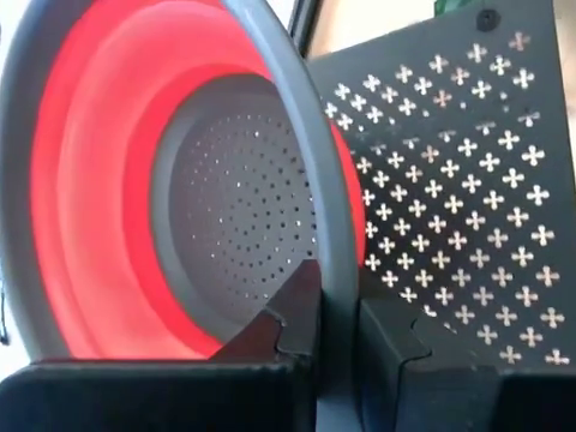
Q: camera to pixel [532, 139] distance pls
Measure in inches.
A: 5.9 in
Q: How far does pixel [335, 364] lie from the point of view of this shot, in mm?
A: 83 mm
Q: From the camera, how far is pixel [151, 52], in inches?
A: 6.3 in
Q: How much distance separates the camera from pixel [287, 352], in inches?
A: 2.4 in
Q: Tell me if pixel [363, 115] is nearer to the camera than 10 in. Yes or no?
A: yes
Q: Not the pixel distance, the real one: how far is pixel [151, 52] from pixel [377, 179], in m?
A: 0.114 m
